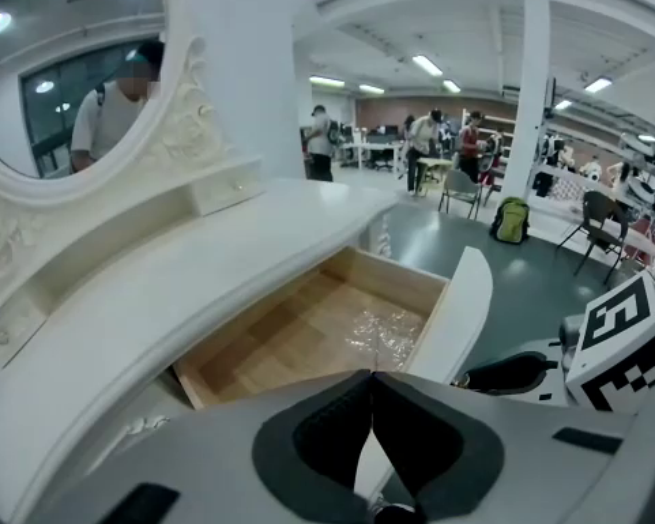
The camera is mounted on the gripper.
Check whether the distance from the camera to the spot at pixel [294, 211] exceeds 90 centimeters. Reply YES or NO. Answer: NO
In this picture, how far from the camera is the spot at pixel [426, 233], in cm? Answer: 181.9 centimeters
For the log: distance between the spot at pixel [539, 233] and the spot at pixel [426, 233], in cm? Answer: 141.0 centimeters
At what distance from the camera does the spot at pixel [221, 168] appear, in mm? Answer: 411 millimeters
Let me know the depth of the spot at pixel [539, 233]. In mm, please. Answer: 1537 millimeters
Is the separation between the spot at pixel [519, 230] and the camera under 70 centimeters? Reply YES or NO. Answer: NO
